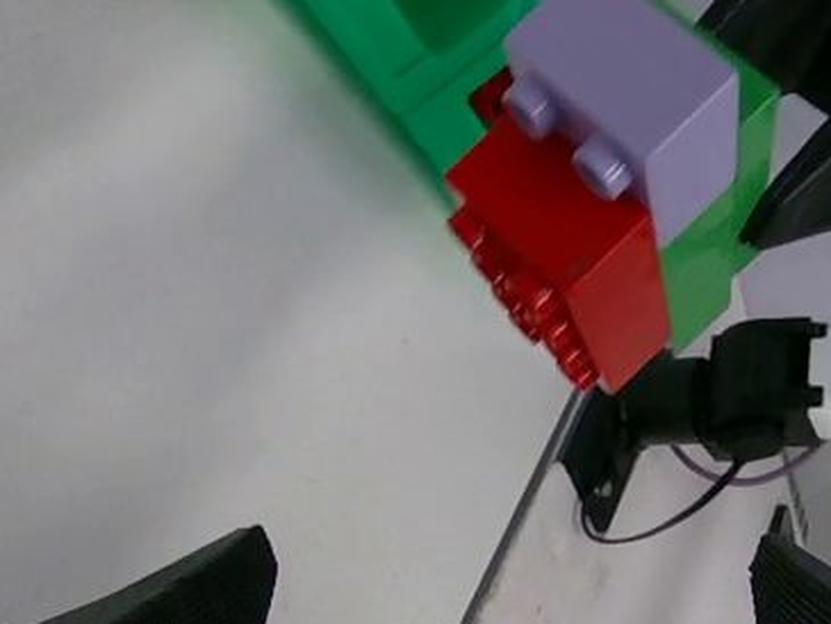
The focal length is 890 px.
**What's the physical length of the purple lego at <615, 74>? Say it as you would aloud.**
four centimetres

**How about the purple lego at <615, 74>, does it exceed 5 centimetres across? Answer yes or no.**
no

